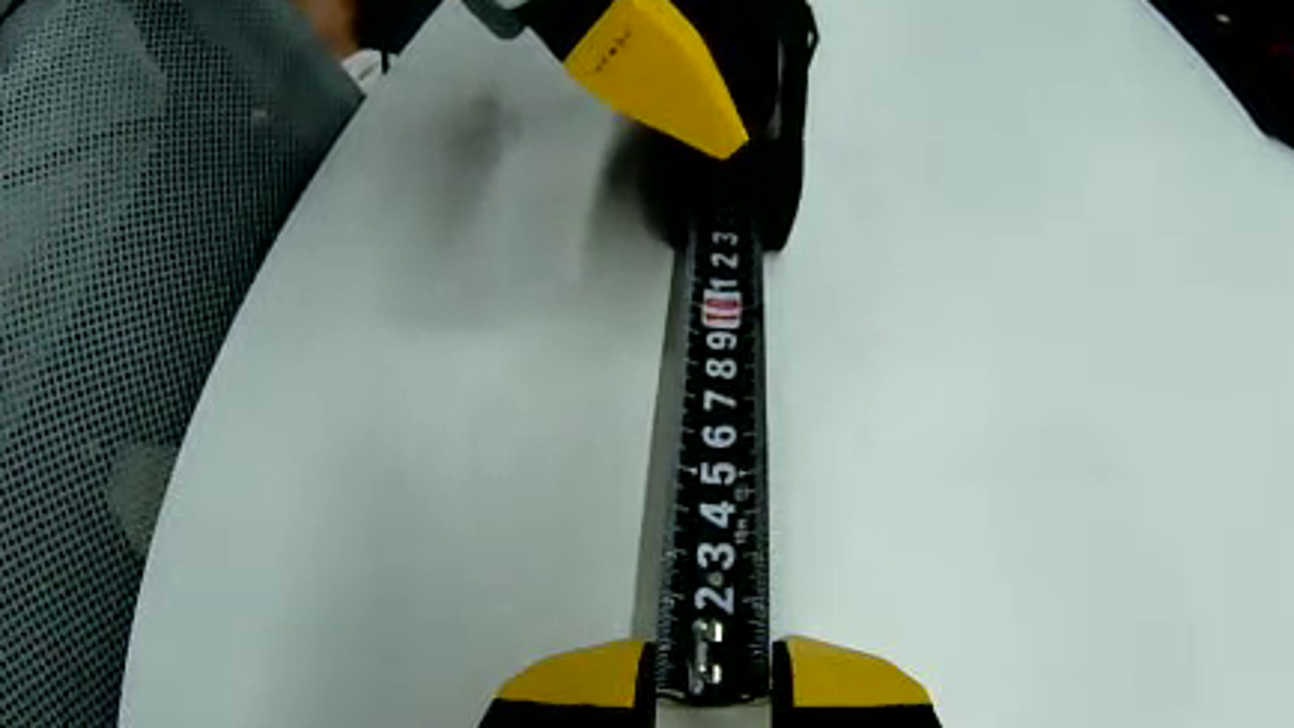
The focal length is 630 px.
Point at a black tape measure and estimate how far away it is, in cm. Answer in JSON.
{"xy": [711, 642], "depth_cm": 10.9}
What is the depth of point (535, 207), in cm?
22.1
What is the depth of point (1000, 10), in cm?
32.4
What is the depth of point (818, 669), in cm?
9.0
